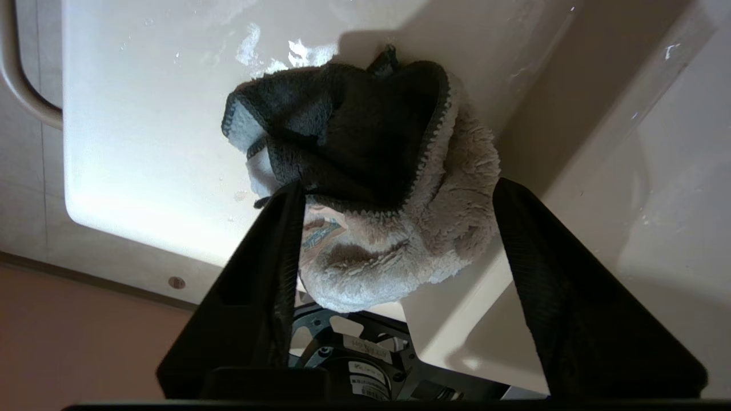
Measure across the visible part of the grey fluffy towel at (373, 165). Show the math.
Real size ≈ 10.9 cm
Endpoints: (323, 66), (433, 282)
Size in the image = √((433 - 323)² + (282 - 66)²) = 242 px
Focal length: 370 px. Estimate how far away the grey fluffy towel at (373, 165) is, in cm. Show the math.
Depth = focal length × real size / size in the image = 370 × 10.9 / 242 = 16.7 cm
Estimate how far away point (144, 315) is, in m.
1.38
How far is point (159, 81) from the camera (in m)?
0.19
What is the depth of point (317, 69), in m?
0.18
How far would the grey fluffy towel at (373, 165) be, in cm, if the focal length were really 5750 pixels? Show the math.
Depth = focal length × real size / size in the image = 5750 × 10.9 / 242 = 259.0 cm
